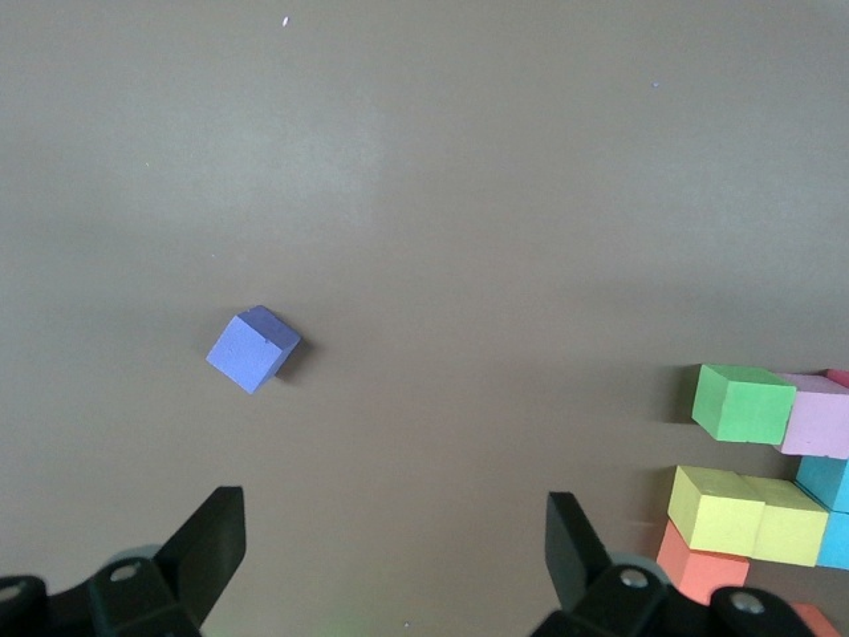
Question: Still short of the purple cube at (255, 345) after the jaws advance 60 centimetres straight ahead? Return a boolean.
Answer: false

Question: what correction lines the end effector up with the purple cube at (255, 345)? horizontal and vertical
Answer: 16.2 centimetres left and 1.0 centimetres up to line up with the purple cube at (255, 345).

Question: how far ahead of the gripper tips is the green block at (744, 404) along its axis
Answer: Roughly 30.4 centimetres.

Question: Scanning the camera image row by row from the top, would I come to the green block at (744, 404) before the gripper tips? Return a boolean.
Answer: True.

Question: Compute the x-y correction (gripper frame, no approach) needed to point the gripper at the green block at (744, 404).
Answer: To line the gripper up with the green block at (744, 404) in its own frame, it should move 30.1 centimetres right and 3.8 centimetres down.

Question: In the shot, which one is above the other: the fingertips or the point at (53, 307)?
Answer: The point at (53, 307) appears above the fingertips in the shot.

